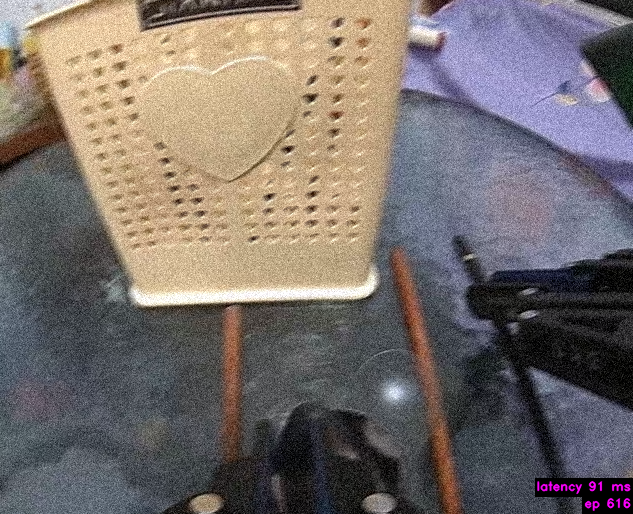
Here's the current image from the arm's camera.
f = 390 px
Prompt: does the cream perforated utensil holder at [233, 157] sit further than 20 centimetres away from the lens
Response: No

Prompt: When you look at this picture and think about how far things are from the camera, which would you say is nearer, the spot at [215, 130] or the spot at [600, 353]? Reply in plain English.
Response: The spot at [600, 353], by the look of it.

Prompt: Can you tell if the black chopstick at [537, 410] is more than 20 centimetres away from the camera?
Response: No

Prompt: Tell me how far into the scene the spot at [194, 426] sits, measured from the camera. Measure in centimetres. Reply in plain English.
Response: Its depth is about 14 centimetres.

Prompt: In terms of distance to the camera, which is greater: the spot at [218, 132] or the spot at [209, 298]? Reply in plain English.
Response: The spot at [209, 298], by depth.

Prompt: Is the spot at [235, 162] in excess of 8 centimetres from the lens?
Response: Yes

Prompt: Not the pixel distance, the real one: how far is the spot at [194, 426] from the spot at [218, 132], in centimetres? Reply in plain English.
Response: 12 centimetres

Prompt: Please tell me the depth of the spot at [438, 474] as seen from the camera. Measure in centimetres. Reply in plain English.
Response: Its depth is about 13 centimetres.

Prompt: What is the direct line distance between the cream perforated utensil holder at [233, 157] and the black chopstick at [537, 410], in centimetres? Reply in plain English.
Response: The distance is about 17 centimetres.

